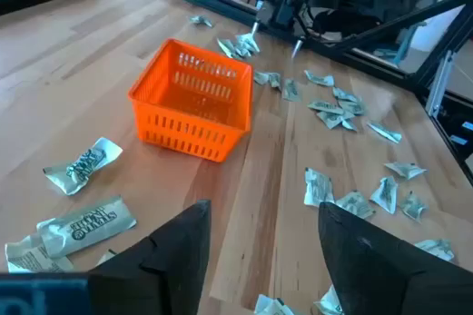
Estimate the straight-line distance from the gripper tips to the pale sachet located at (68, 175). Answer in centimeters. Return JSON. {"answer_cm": 20.0}
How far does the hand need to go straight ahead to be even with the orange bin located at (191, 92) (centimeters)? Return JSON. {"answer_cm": 30.4}
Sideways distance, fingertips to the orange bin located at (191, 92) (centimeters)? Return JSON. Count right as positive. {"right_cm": -8.0}
